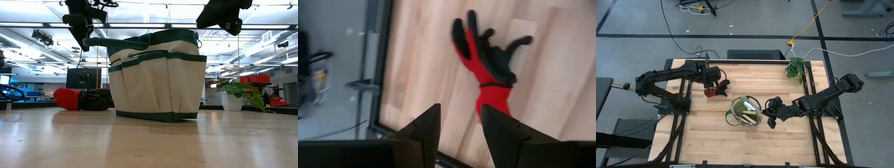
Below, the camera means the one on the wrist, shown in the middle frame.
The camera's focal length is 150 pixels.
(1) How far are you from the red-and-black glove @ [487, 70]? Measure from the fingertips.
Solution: 13.4 cm
